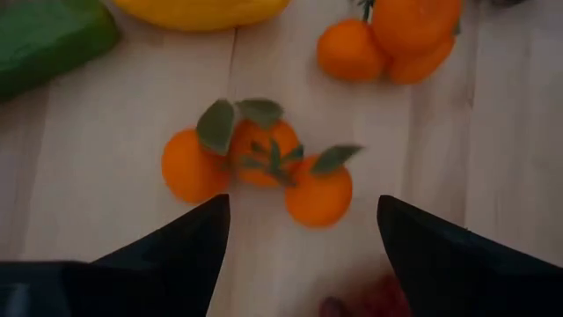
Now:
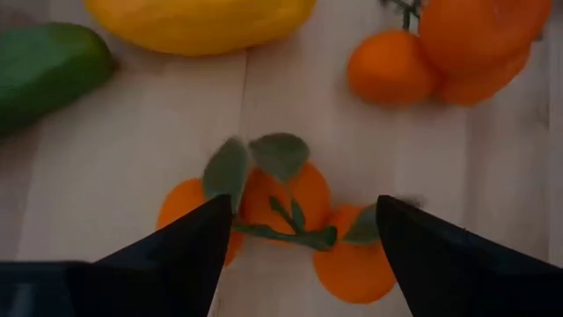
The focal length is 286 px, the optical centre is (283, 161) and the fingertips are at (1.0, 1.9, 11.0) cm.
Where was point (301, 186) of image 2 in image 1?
[277, 134]
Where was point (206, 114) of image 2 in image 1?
[199, 81]
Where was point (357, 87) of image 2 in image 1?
[325, 65]
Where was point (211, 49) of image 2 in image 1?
[206, 26]
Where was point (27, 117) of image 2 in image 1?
[40, 78]
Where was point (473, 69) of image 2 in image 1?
[410, 53]
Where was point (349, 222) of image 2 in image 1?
[314, 160]
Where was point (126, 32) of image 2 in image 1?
[131, 6]
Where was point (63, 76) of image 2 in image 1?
[77, 42]
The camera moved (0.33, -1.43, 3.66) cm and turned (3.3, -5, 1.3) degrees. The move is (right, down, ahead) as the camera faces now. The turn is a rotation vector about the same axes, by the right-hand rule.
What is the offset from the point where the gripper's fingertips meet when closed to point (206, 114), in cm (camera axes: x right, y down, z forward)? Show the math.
In image 1: (199, 81)
Lens distortion: small
With the camera's turn undone = (199, 81) rotated by (-3.3, 5, -1.3) degrees = (225, 102)
Disparity in x = 225 - 206 = 19 px
Pixels from centre = 225 - 283 = -58 px
Depth = (focal length · move right - pixels from centre · move ahead) / disparity = (286 · 0.33 - (-58) · 3.66) / 19 = (94.38 - (-212.28)) / 19 = 306.66 / 19 = 16.1 cm
Right of the camera = (x - centre x) · depth / focal length = (206 - 283) · 16.1 / 286 = -4.3 cm
Down from the camera = (y - centre y) · depth / focal length = (114 - 161) · 16.1 / 286 = -2.6 cm
Offset = (right, down, depth) - fingertips = (-4.3, -2.6, 16.1) - (1.0, 1.9, 11.0) = (-5.3, -4.5, 5.1) cm
Is that point where the fingertips would close? no
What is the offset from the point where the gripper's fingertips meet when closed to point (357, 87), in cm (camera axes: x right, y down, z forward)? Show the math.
In image 1: (325, 65)
Lens distortion: small
With the camera's turn undone = (325, 65) rotated by (-3.3, 5, -1.3) degrees = (348, 80)
Disparity in x = 348 - 357 = -9 px, too small to triangulate
Depth by eye ≈ 15.2 cm
Right of the camera = (x - centre x) · depth / focal length = (357 - 283) · 15.2 / 286 = 3.9 cm
Down from the camera = (y - centre y) · depth / focal length = (87 - 161) · 15.2 / 286 = -3.9 cm
Offset = (right, down, depth) - fingertips = (3.9, -3.9, 15.2) - (1.0, 1.9, 11.0) = (2.9, -5.8, 4.2) cm
Is that point where the fingertips would close? no
